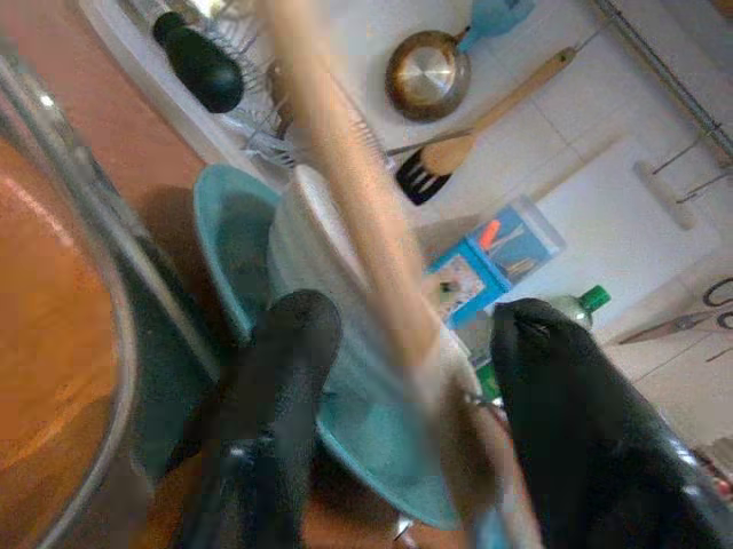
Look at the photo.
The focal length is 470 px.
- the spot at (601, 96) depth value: 27.3 in
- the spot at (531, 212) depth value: 26.3 in
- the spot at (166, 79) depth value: 13.5 in
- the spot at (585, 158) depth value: 27.8 in
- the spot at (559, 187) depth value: 28.2 in
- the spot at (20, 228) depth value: 7.2 in
